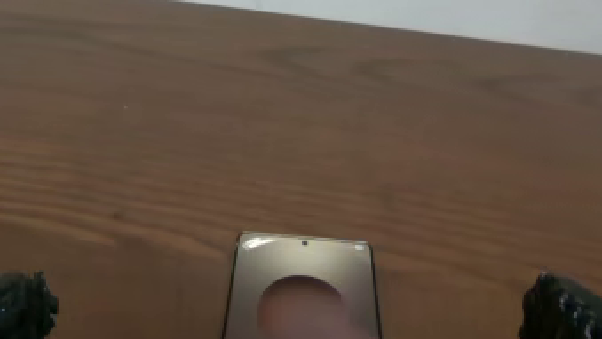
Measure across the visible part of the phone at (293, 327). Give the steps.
Actual size ≈ 7.8 cm
Opposite edges: (224, 327), (379, 327)
Apparent size = 379 - 224 = 155 px
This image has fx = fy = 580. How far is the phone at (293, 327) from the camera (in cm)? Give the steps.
Depth = focal length * actual size / apparent size = 580 * 7.8 / 155 = 29.2 cm
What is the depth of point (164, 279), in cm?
30.5
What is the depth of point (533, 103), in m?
0.51
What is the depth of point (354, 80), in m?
0.51
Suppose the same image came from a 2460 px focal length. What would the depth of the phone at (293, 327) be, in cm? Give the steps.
Depth = focal length * actual size / apparent size = 2460 * 7.8 / 155 = 123.8 cm
